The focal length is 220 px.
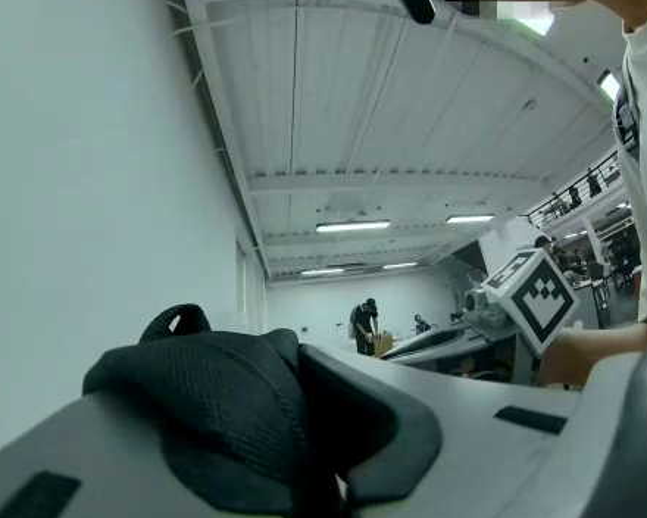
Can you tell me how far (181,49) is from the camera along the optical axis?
880mm

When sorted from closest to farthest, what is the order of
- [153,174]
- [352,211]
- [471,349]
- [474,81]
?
[471,349] → [153,174] → [474,81] → [352,211]

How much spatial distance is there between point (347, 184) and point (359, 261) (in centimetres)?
301.3

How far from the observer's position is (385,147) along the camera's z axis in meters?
2.442

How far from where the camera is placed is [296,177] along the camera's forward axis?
8.725 feet

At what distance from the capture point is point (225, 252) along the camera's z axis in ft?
6.750

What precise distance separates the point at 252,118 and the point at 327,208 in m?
2.094

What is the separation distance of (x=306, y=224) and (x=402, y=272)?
3.192 m

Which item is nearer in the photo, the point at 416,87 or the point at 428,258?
the point at 416,87

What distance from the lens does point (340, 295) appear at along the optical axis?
18.749 ft

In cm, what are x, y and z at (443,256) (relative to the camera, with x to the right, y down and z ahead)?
(330.7, -2.2, 592.3)

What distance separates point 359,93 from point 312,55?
1.864ft

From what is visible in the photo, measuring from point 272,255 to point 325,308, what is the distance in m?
1.900

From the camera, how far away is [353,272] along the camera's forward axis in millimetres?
5782

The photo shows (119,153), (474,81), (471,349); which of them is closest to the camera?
(471,349)

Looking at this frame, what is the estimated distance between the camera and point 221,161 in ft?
6.641

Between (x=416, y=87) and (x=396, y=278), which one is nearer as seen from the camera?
(x=416, y=87)

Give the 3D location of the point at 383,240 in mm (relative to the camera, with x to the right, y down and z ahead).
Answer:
(1379, -413, 5135)

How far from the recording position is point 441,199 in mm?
3939

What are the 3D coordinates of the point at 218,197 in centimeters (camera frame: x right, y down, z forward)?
(-97.3, -56.5, 187.9)

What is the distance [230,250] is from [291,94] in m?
1.655

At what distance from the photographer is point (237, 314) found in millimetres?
1142

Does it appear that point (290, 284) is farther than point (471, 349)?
Yes
